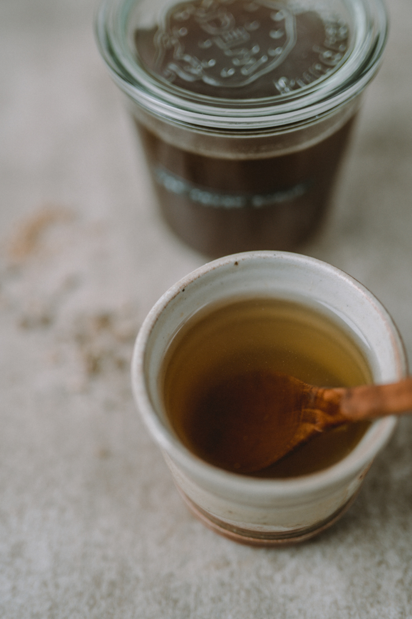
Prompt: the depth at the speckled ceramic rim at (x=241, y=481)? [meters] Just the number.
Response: 0.187

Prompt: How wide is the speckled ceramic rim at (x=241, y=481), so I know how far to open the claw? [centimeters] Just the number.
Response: 7.4

